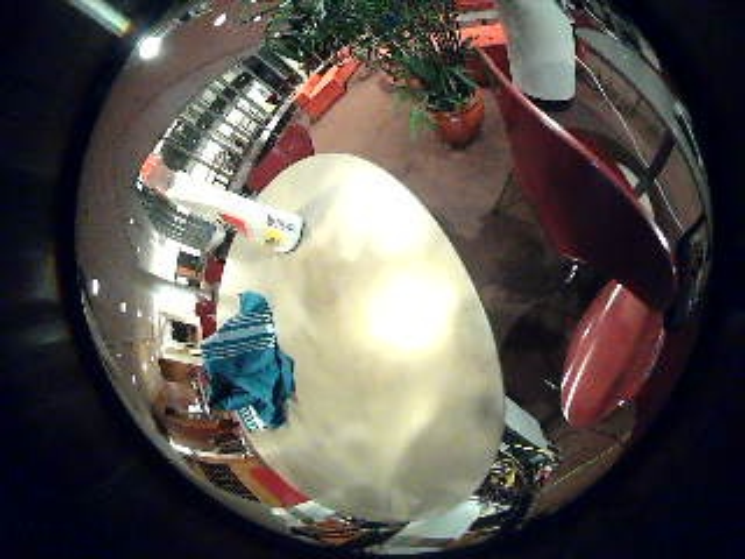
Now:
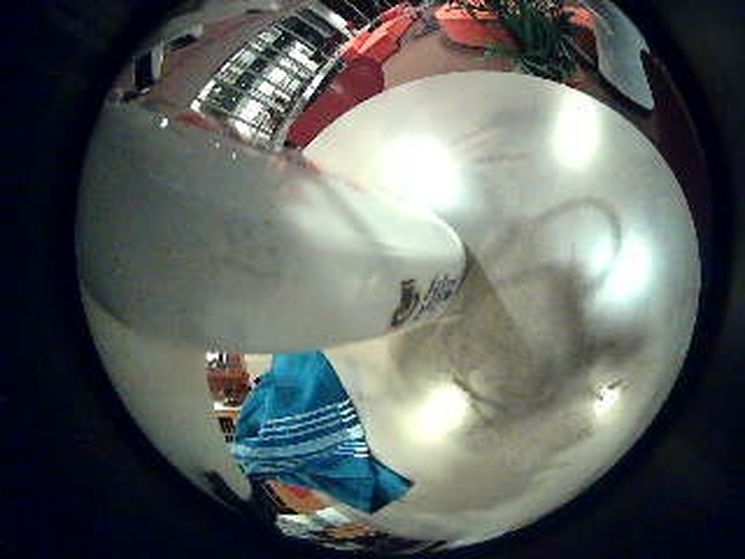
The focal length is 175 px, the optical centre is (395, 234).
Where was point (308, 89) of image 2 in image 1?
[265, 132]
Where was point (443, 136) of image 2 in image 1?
[302, 191]
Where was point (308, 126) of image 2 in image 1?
[261, 177]
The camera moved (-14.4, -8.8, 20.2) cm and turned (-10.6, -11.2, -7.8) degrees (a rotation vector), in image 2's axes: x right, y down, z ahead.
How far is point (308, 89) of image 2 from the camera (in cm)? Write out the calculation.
Match in image 1: (265, 132)
Lens distortion: too large to triangulate
Depth by eye ≈ 346.4 cm
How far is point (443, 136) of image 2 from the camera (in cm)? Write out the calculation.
Match in image 1: (302, 191)
Lens distortion: too large to triangulate
Depth by eye ≈ 12.7 cm
